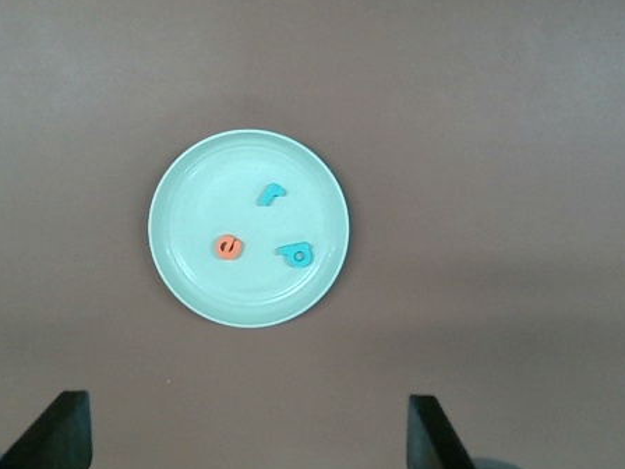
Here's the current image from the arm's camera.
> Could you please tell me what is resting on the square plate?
The plate is actually round, and three small coloured pieces are resting on it.
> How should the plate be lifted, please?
Grip it by the rim and keep it level so the small pieces don't slide off.
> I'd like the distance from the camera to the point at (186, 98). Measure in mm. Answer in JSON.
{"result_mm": 534}
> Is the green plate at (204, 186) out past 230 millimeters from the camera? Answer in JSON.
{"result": true}
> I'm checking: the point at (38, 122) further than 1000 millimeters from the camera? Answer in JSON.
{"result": false}
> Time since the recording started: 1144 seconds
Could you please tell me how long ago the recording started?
The recording started 1144 seconds ago.
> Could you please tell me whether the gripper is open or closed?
It is open.
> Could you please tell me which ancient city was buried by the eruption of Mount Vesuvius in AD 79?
The Roman city of Pompeii was buried by that eruption.
